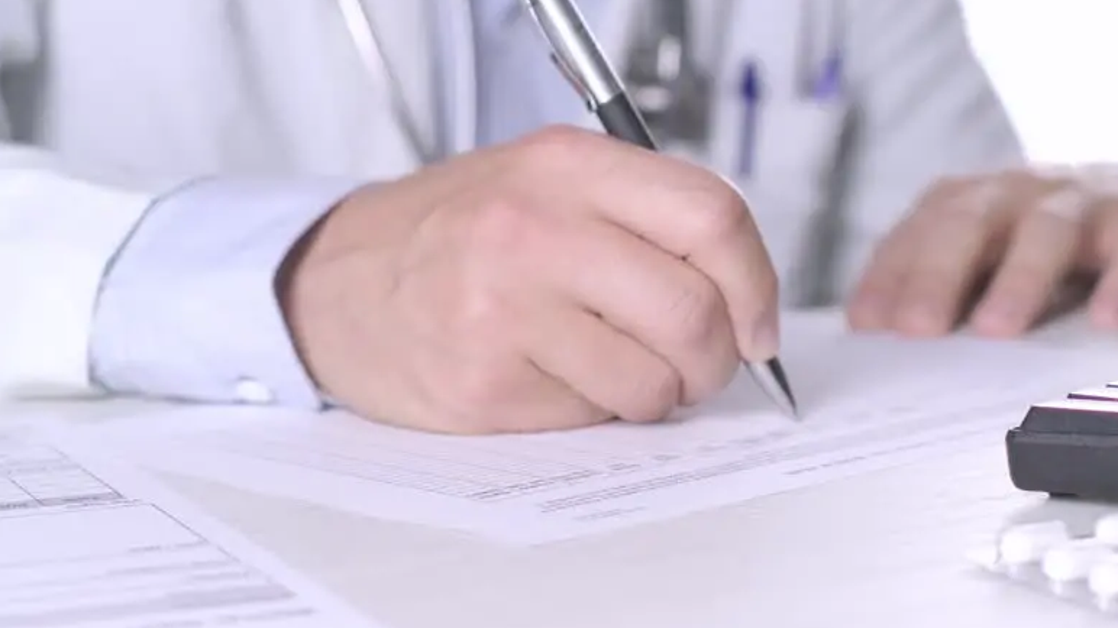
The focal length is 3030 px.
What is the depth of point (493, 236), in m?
0.815
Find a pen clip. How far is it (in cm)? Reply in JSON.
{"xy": [553, 42], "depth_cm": 85.4}
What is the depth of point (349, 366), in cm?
84.7
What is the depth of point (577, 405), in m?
0.815
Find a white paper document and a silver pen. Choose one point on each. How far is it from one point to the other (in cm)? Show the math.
White paper document: pixel (620, 462), depth ≈ 75.9 cm
Silver pen: pixel (610, 104), depth ≈ 86.3 cm
Gap in the image plane ≈ 10.0 cm
Depth gap = 86.3 − 75.9 = 10.4 cm
Distance = √(gap in the image plane² + depth gap²) = √(10.0² + 10.4²) = 14.4 cm
